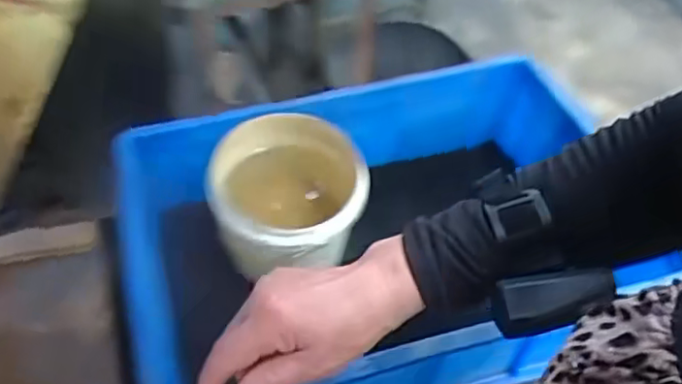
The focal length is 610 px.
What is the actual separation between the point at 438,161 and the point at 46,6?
632mm

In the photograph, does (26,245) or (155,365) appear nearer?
(155,365)

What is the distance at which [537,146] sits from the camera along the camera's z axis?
0.914 m

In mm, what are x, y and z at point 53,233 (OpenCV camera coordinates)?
(-684, 99, 1411)

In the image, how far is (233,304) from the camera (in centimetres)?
70.7

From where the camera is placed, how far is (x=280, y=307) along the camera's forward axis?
365 mm

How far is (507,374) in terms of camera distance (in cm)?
64.5

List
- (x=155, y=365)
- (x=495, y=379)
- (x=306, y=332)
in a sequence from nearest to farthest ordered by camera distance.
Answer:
(x=306, y=332), (x=155, y=365), (x=495, y=379)

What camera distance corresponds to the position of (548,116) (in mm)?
887

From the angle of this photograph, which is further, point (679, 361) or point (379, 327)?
point (379, 327)

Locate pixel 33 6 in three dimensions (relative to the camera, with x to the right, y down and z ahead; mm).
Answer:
(-463, -280, 887)

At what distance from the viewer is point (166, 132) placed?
0.669 m

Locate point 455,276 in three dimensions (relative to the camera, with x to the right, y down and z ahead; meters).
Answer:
(0.071, 0.053, 0.392)

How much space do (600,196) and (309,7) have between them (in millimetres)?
1198

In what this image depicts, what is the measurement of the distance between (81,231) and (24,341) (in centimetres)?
28.6

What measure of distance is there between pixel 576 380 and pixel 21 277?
58.38 inches

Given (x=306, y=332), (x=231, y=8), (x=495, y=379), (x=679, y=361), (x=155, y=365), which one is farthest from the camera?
(x=231, y=8)

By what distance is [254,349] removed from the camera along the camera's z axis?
365mm

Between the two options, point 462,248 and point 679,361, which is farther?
point 462,248

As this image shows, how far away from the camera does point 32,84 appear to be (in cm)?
104.6

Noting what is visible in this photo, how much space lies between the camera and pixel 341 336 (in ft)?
1.214

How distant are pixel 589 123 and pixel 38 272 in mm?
1823

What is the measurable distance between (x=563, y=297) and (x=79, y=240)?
1.320m
